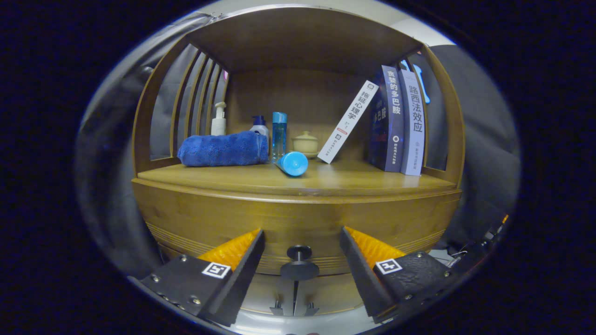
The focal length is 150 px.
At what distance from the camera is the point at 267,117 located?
46.0 cm

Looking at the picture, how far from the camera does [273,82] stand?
17.07 inches

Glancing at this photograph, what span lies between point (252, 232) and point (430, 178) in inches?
11.56

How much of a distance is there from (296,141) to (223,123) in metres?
0.23

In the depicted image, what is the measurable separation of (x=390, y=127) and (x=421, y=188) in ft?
0.50

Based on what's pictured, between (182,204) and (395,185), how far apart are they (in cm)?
24.9

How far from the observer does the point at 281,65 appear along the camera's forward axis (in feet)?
1.29

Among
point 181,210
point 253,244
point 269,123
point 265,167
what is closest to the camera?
point 253,244

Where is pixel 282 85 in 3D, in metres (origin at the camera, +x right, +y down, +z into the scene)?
(-0.067, -0.348, 0.438)

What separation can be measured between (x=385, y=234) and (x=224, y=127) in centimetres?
47.3

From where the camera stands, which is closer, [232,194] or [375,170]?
[232,194]

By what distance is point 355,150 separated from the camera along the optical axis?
0.48 m

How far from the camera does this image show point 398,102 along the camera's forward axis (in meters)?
0.22

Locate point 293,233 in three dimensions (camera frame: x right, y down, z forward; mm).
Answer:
(-8, 67, 138)

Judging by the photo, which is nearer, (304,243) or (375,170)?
(304,243)

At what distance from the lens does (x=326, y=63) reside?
0.37m

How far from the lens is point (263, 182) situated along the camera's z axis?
15.4 cm

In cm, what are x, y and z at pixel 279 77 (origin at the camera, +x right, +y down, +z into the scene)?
(-7.8, -38.8, 43.0)

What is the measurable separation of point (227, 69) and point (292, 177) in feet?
1.77

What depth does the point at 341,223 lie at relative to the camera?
138 mm

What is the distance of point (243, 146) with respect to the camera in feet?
0.81

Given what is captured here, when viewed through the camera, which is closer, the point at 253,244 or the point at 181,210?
the point at 253,244

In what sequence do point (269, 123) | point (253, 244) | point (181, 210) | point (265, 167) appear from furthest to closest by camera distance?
point (269, 123) → point (265, 167) → point (181, 210) → point (253, 244)
